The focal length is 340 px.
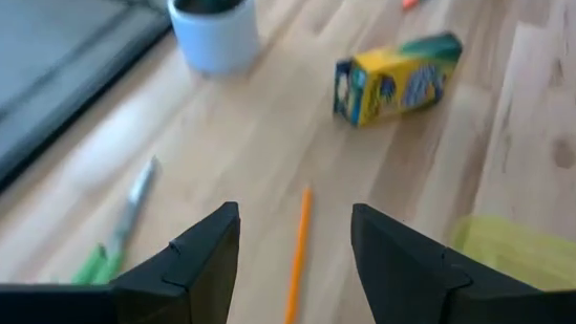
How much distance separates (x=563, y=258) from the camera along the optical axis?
0.29 m

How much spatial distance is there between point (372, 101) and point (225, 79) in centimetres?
18.1

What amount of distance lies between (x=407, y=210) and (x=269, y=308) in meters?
0.15

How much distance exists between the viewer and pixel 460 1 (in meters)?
0.48

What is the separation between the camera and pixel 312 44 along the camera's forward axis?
442 millimetres

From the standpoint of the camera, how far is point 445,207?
31.6 centimetres

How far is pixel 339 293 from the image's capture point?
10.91 inches

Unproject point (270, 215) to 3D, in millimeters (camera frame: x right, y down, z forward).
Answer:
(-17, 49, 314)

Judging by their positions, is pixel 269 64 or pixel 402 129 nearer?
pixel 402 129

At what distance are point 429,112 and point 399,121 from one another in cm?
3.6

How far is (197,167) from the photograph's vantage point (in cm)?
34.4

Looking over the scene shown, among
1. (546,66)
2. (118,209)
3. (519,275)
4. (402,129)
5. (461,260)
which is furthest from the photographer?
(546,66)

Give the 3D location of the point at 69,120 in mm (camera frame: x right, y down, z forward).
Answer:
(-253, -49, 378)

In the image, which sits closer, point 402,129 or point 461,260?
point 461,260

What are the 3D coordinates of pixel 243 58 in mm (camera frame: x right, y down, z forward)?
(-54, -127, 412)

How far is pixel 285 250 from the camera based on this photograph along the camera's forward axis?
29.7 cm

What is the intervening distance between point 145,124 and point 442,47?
315mm

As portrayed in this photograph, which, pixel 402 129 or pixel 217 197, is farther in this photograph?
pixel 402 129

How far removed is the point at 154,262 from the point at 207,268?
0.01 metres

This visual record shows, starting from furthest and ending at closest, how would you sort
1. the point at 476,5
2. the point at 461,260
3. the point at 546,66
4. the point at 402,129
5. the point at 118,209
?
1. the point at 476,5
2. the point at 546,66
3. the point at 402,129
4. the point at 118,209
5. the point at 461,260

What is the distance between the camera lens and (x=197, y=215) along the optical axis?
0.32 meters

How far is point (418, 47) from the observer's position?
1.046 ft

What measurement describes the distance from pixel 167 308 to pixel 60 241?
0.33m
